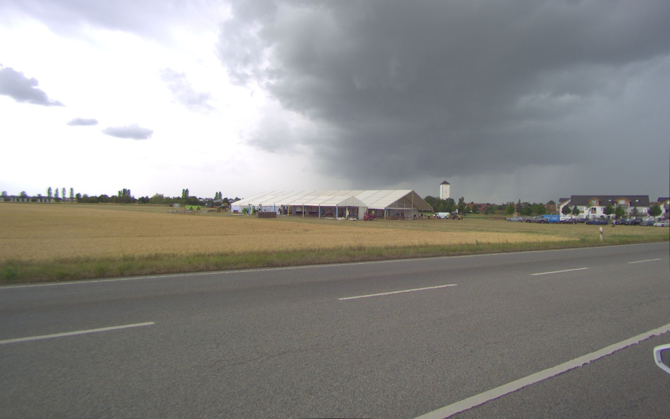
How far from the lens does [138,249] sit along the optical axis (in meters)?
12.1

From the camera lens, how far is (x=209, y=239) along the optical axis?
622 inches

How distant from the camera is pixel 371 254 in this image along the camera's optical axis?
38.9 feet

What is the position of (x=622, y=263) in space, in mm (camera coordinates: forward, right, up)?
(10864, 8990, -1565)

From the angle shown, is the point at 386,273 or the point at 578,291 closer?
the point at 578,291

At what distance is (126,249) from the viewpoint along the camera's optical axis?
1193cm

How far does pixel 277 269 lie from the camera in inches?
353

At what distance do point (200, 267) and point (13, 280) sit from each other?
12.0 ft

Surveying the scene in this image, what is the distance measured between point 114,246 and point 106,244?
1.04 metres

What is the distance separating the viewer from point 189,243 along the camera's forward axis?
1414 centimetres

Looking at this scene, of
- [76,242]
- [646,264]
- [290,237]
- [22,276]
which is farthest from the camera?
[290,237]

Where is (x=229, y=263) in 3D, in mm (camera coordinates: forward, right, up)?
(9498, -2995, -1378)

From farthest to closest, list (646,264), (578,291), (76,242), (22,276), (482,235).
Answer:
1. (482,235)
2. (76,242)
3. (646,264)
4. (22,276)
5. (578,291)

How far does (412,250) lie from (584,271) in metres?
5.37

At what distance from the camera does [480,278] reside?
26.7ft

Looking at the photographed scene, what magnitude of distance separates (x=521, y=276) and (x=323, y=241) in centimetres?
912

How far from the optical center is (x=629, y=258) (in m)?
12.4

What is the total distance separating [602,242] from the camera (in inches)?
780

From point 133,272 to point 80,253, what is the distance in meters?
4.15

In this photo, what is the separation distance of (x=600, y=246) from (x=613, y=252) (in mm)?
3607

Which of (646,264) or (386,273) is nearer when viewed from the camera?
(386,273)

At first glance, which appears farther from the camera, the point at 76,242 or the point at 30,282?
the point at 76,242

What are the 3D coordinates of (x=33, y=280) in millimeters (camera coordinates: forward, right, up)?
(7088, -6267, -1367)
